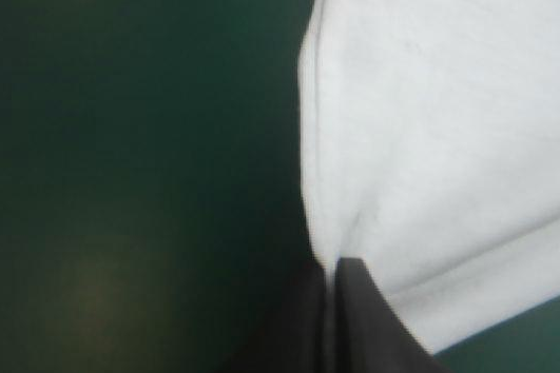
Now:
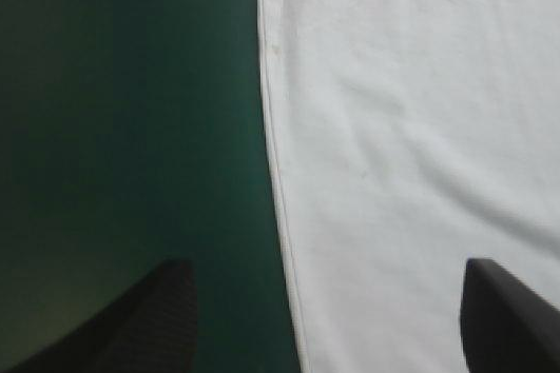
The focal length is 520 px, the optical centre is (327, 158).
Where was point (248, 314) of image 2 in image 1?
out of view
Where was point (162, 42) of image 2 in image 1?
[118, 159]
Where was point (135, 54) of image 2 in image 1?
[65, 180]
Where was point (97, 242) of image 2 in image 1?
out of view
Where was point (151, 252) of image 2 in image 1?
out of view
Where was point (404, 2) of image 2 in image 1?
out of view
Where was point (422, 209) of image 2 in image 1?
out of view
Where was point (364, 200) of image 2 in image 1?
out of view
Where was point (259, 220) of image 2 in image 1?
out of view
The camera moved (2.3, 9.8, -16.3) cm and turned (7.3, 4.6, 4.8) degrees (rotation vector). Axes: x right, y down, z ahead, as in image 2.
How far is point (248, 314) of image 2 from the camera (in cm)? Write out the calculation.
Match in image 1: out of view, so can't triangulate
Estimated depth ≈ 29.0 cm
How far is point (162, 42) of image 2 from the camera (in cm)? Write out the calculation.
Match in image 1: (118, 159)
Lens distortion: small
Without the rotation = (118, 159) rotated by (-7.3, -4.6, -4.8) degrees = (69, 247)
Shift in y = 247 − 42 = 205 px
Pixels from centre = 247 − 158 = 89 px
Depth = (focal length × move down − pixels from centre × move ahead) / shift = (520 × 9.8 − 89 × (-16.3)) / 205 = (5096 − (-1450.7)) / 205 = 6546.7 / 205 = 31.9 cm
